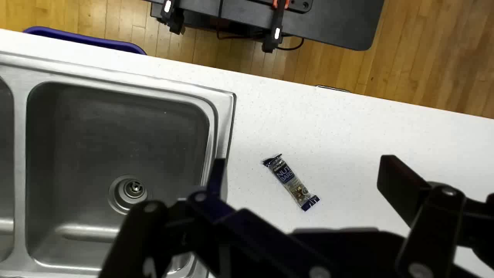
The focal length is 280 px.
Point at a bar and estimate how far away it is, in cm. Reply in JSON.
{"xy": [291, 183], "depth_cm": 65.0}
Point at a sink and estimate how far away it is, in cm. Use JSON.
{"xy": [115, 127], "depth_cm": 70.4}
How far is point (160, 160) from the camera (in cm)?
73.9
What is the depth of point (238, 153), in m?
0.627
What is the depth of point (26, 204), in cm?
60.1
